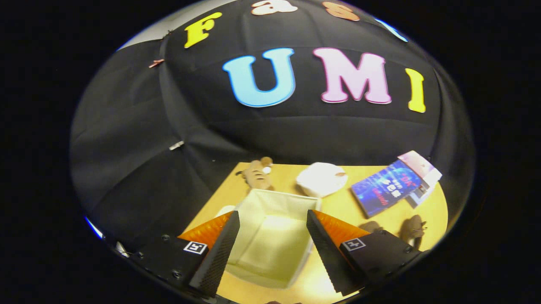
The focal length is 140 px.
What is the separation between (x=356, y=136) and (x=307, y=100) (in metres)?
0.32

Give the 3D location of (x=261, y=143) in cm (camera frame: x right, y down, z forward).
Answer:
(-4.9, -5.6, 76.9)

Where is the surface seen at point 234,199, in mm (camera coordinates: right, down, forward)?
(-166, 247, 588)

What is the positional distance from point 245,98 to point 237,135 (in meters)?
0.25

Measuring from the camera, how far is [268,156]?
807mm

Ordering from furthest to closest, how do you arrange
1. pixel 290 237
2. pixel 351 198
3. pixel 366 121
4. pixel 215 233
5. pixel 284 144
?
1. pixel 284 144
2. pixel 366 121
3. pixel 351 198
4. pixel 290 237
5. pixel 215 233

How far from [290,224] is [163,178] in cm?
77.3

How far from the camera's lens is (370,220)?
1.050 ft

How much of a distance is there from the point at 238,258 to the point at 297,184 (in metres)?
0.41

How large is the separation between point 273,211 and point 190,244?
38.8cm

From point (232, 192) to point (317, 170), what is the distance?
42.2cm

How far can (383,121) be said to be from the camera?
508 mm

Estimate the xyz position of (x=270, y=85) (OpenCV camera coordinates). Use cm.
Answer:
(0.1, -35.5, 57.6)

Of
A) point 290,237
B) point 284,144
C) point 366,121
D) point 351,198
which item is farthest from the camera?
point 284,144

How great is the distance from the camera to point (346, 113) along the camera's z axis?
554 millimetres

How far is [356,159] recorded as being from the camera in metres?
0.65

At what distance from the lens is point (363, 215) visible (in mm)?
349

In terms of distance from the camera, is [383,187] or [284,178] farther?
[284,178]

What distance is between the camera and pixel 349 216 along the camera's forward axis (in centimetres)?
37.1

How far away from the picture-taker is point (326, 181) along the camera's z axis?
0.42 m

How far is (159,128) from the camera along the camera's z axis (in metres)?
0.66

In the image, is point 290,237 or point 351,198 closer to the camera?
point 290,237

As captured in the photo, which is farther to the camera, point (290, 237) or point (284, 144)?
point (284, 144)
